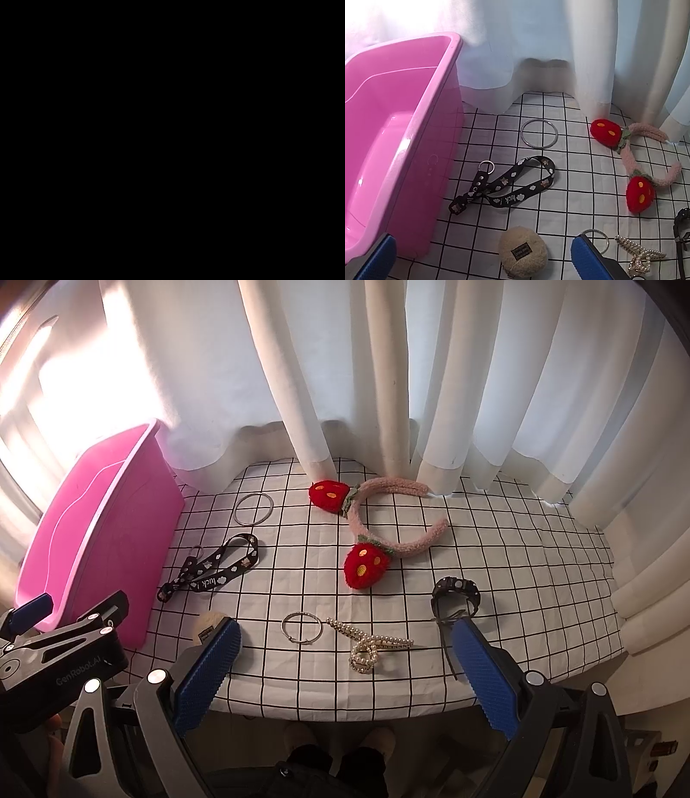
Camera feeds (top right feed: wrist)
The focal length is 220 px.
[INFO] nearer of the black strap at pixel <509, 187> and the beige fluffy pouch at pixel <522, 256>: The beige fluffy pouch.
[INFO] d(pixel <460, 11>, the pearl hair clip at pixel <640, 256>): 46 cm.
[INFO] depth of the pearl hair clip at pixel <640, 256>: 26 cm.
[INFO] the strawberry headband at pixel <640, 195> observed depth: 32 cm.
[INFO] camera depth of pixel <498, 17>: 31 cm.
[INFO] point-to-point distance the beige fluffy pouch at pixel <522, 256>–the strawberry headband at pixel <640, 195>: 22 cm.
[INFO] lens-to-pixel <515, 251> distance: 26 cm.
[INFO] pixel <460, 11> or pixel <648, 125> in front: Pixel <460, 11>.
